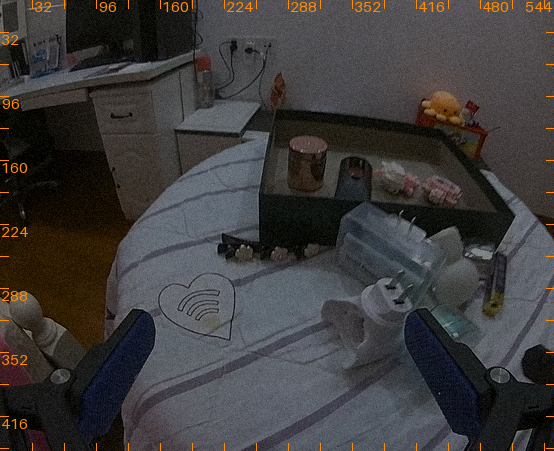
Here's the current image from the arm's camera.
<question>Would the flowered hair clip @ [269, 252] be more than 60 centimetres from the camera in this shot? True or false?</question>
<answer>false</answer>
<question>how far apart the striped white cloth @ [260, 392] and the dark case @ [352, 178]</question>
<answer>26.9 centimetres</answer>
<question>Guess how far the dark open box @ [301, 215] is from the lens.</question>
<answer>27.3 centimetres</answer>
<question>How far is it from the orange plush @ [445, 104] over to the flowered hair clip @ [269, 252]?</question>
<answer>125.9 centimetres</answer>
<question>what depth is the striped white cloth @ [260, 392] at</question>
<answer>17.8 centimetres</answer>
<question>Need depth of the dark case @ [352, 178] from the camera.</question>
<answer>36.1 centimetres</answer>
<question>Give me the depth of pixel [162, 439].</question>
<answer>15.7 centimetres</answer>
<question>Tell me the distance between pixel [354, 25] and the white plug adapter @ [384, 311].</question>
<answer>140.8 centimetres</answer>
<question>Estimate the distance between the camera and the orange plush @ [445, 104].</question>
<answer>111.1 centimetres</answer>
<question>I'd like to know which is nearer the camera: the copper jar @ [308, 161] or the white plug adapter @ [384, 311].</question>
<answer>the white plug adapter</answer>
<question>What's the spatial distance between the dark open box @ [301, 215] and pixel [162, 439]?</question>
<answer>21.7 centimetres</answer>
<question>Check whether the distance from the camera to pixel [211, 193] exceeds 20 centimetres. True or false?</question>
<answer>true</answer>
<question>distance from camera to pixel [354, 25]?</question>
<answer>114.8 centimetres</answer>
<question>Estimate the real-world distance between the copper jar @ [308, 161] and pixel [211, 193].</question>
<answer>11.7 centimetres</answer>
